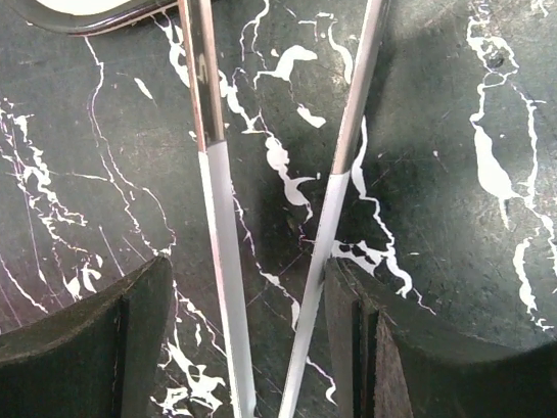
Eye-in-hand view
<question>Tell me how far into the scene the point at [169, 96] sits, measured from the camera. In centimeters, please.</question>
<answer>Maybe 17 centimeters.</answer>
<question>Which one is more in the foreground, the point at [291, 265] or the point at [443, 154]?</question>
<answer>Going with the point at [443, 154].</answer>
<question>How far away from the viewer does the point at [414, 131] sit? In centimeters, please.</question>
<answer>The depth is 15 centimeters.</answer>
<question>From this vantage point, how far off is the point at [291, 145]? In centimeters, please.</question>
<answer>It's 17 centimeters away.</answer>
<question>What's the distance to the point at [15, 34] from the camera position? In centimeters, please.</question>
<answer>19 centimeters, roughly.</answer>
